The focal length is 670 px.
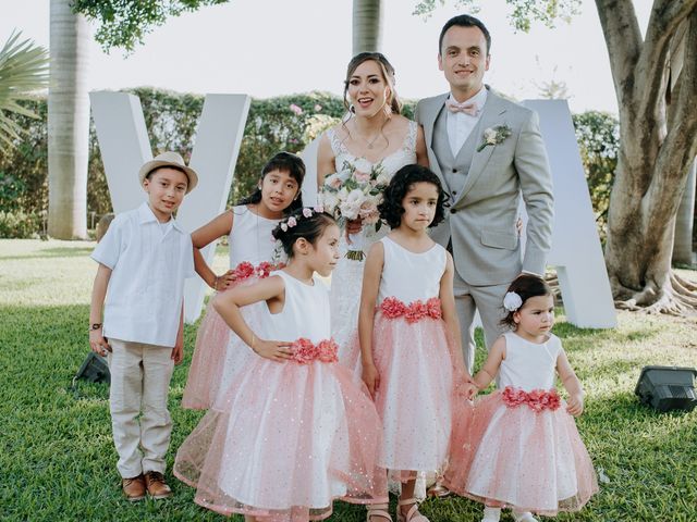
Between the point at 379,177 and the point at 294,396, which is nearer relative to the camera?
the point at 294,396

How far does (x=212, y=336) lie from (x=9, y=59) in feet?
23.3

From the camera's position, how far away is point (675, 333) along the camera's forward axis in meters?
7.50

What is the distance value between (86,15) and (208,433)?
22.5ft

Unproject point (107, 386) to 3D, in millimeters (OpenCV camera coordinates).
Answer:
(-1809, 943, 5047)

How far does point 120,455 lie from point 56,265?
7.78 meters

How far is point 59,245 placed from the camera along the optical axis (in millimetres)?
12828

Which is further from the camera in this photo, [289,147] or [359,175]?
[289,147]

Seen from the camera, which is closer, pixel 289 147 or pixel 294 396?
pixel 294 396

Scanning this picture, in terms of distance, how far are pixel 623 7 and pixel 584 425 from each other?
6.17m

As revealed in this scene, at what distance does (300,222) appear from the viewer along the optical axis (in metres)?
3.03

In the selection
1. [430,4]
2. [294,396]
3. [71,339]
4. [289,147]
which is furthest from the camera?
[289,147]

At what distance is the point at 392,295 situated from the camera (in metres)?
3.23

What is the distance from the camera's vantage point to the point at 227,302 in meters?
2.89

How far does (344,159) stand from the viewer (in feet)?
11.8

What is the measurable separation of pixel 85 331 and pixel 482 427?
15.4 feet

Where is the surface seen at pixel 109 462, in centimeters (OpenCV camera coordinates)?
(-134, 113, 378)

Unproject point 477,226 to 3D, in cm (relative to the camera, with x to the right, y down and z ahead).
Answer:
(66, -17, 343)

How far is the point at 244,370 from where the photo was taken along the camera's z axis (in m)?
3.17

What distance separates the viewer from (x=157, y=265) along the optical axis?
11.3ft

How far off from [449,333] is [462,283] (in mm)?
346

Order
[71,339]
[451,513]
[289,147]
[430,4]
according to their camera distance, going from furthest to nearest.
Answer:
[289,147] > [430,4] > [71,339] > [451,513]

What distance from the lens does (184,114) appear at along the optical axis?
570 inches
